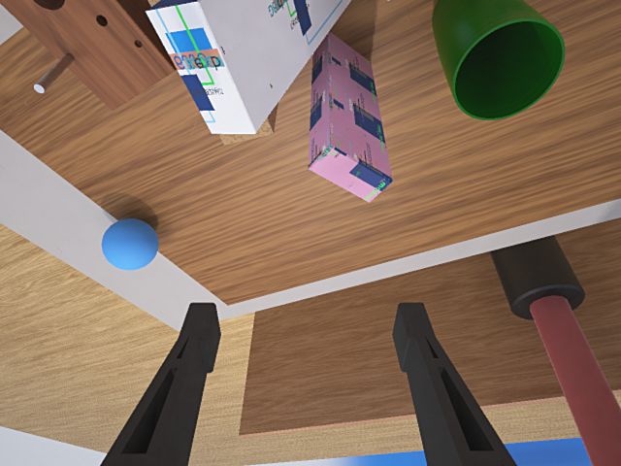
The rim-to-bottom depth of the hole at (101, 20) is 9 mm.
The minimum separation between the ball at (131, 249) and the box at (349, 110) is 252 mm.
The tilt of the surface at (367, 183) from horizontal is 0°.
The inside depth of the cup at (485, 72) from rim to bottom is 84 mm.
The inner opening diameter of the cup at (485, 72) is 53 mm.
